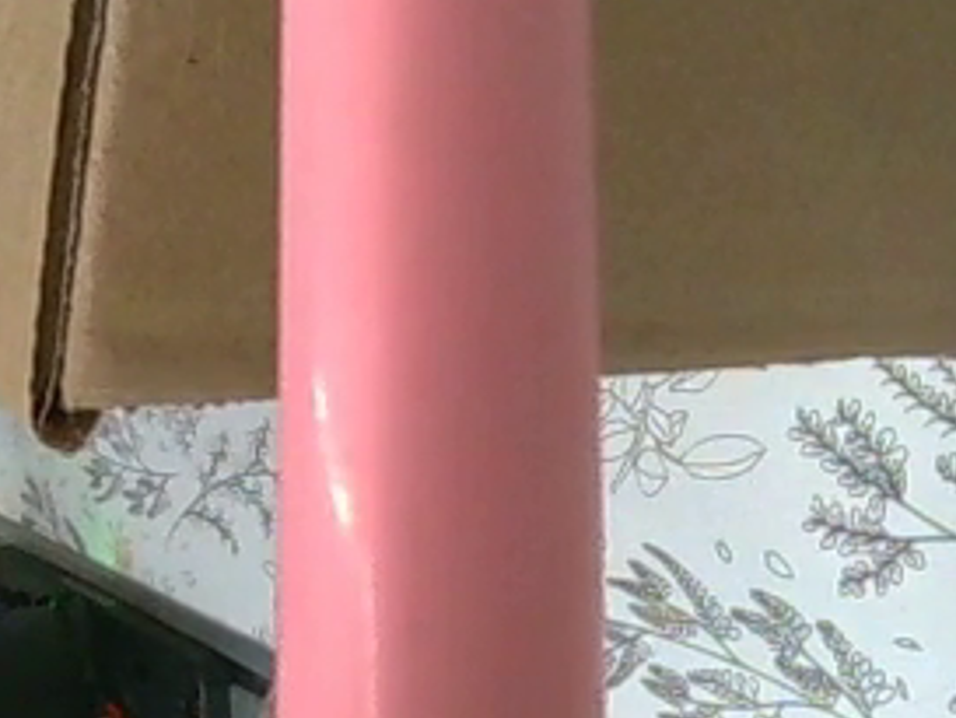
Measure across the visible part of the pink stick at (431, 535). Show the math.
Real size ≈ 1.3 cm
Edges: (285, 535), (600, 535)
Apparent size = 600 − 285 = 315 px
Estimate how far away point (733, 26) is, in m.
0.120
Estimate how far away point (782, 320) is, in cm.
14.5
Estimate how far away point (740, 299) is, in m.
0.140
